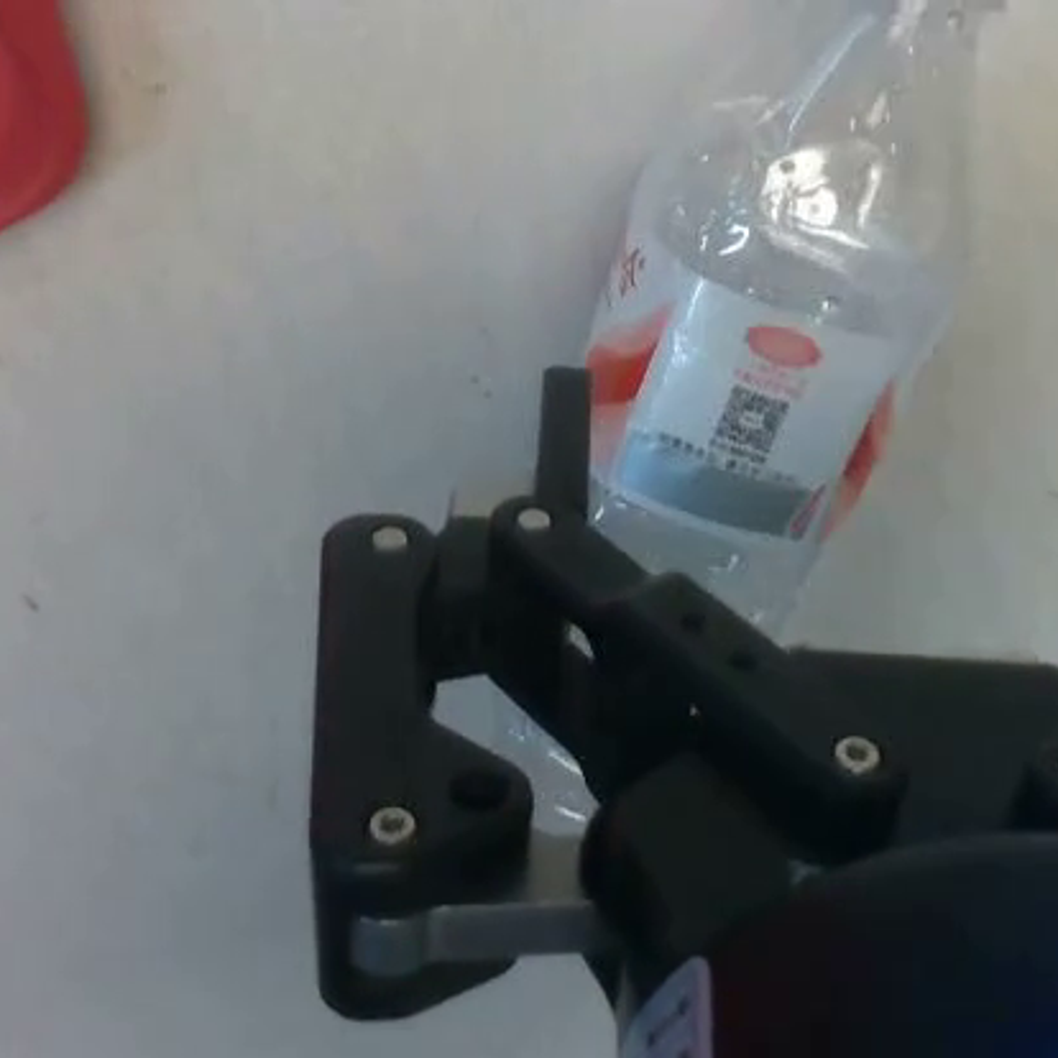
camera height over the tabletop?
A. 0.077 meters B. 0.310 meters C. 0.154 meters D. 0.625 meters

B.

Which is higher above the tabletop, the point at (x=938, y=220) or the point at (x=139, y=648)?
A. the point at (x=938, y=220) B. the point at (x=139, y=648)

A.

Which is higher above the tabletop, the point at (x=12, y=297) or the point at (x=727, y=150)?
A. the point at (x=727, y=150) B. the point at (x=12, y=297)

A.

